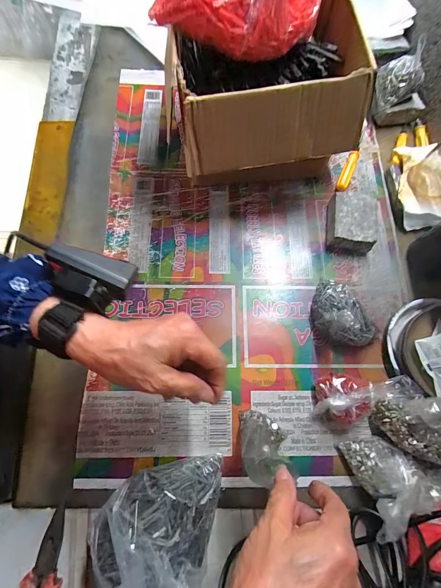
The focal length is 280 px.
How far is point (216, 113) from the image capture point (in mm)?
285

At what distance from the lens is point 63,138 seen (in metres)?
0.445

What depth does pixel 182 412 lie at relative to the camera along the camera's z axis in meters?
0.333

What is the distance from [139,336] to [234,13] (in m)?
0.331

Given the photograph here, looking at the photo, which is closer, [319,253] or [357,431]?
[357,431]

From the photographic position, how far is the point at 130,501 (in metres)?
0.263

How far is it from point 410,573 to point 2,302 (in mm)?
463

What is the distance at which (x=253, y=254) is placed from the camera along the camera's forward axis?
395 mm

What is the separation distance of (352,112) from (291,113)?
6.8 centimetres

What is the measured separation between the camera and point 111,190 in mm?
419

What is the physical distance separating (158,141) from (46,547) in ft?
1.736

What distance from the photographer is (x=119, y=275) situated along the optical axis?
232 millimetres

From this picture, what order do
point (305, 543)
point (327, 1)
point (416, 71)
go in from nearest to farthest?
point (305, 543)
point (327, 1)
point (416, 71)

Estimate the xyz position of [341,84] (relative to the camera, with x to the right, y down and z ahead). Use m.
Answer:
(0.123, -0.214, 0.286)

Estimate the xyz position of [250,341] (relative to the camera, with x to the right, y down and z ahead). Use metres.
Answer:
(0.038, 0.061, 0.360)

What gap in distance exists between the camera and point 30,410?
331 millimetres

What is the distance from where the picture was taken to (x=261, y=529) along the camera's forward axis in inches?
7.46

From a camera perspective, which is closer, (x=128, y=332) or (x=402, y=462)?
(x=128, y=332)

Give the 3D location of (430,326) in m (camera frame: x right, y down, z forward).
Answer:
(0.260, 0.040, 0.345)

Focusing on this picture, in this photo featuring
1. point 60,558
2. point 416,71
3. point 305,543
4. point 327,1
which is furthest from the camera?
point 416,71

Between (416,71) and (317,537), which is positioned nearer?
(317,537)

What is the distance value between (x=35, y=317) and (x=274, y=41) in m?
0.363

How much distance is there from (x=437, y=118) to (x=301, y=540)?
0.578 meters
